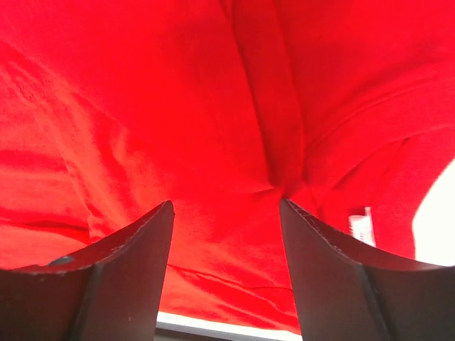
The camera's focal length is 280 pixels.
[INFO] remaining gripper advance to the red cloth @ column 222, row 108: 3 centimetres.
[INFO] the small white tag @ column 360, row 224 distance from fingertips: 7 centimetres.
